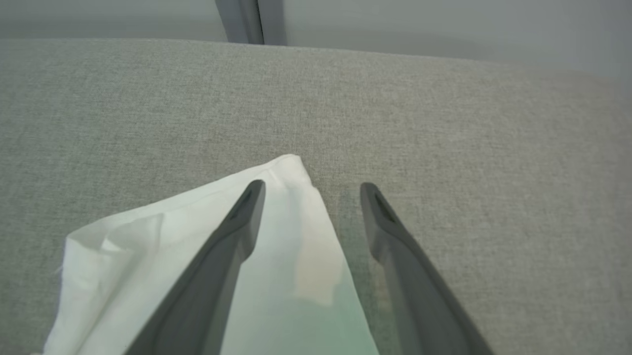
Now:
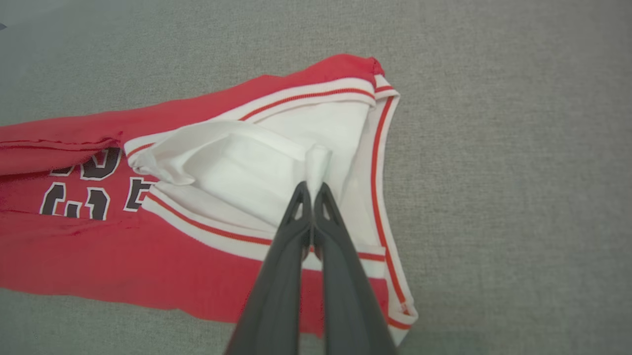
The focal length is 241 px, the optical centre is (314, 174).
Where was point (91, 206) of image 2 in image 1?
out of view
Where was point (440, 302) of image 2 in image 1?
out of view
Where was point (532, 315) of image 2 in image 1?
out of view
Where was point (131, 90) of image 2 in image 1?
out of view
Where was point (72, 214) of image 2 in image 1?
out of view
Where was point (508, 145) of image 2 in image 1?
out of view
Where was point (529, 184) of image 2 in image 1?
out of view
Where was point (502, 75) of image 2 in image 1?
out of view
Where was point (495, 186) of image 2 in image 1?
out of view
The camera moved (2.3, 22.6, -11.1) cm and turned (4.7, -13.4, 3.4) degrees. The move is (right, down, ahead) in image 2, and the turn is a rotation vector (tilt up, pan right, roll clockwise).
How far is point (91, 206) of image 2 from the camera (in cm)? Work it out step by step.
Same point in image 1: out of view, so can't triangulate
Depth by eye ≈ 18.5 cm
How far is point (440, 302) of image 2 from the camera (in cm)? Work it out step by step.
Same point in image 1: out of view, so can't triangulate
Depth by eye ≈ 13.2 cm
